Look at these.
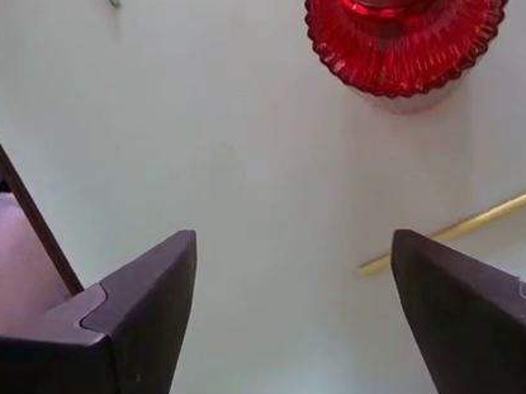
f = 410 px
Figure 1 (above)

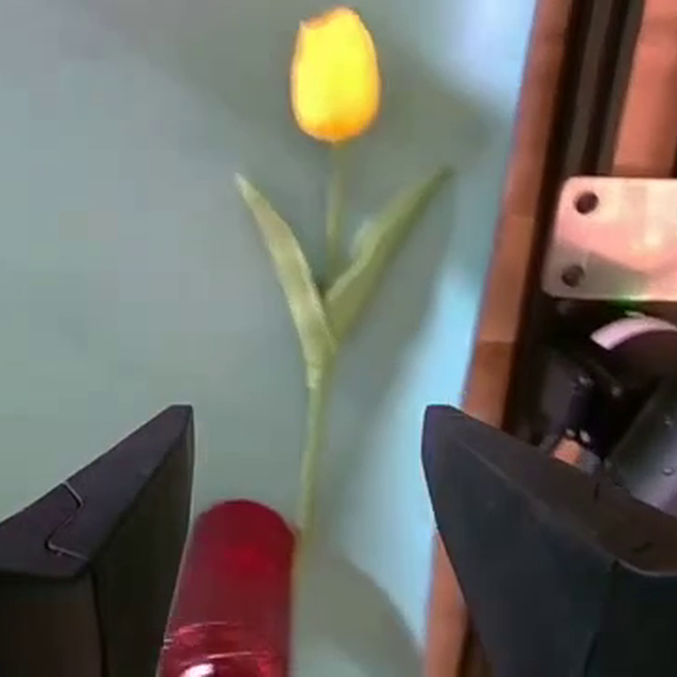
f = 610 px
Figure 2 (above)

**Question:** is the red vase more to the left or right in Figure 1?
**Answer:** right

